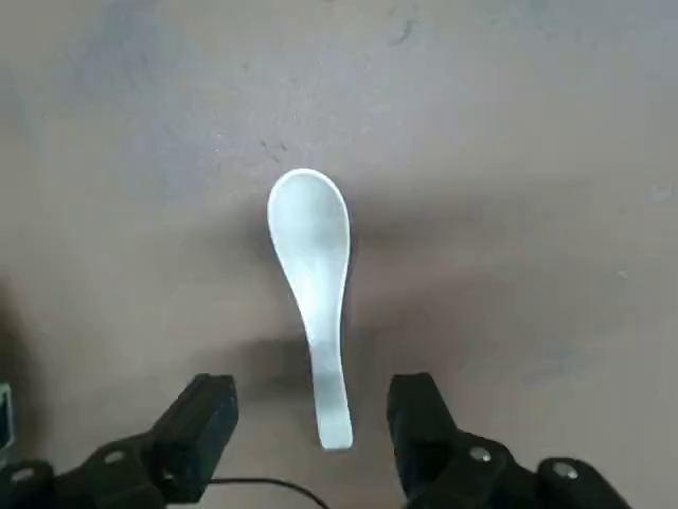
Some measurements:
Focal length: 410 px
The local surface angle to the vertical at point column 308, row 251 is 88°.
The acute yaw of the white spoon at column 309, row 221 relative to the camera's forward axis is 7°.
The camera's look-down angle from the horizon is 79°.
